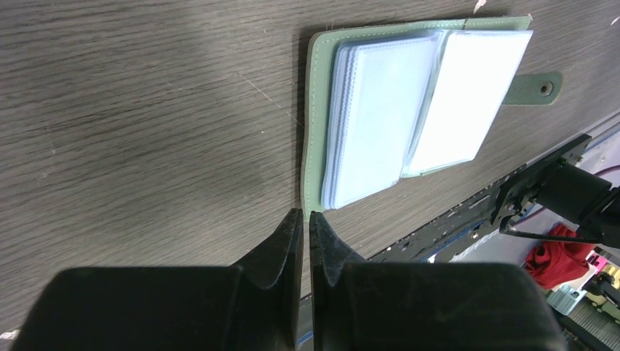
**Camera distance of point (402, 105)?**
16.9 cm

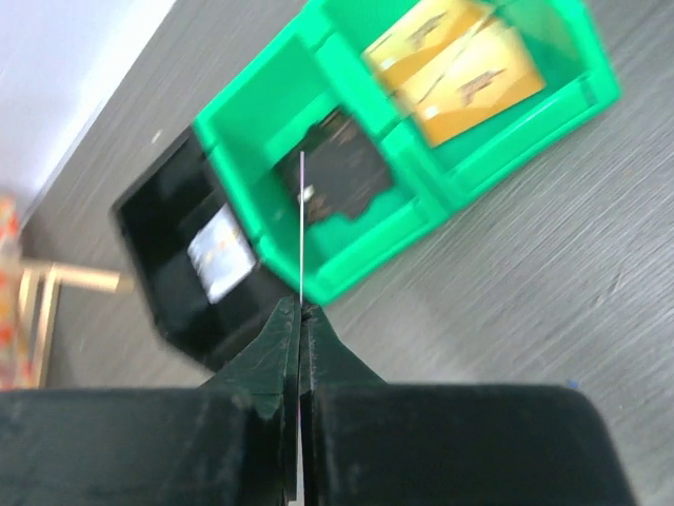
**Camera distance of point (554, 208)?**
32.1 cm

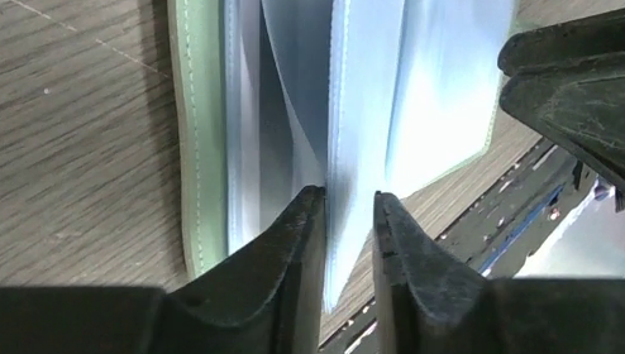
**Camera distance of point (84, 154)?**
12.7 cm

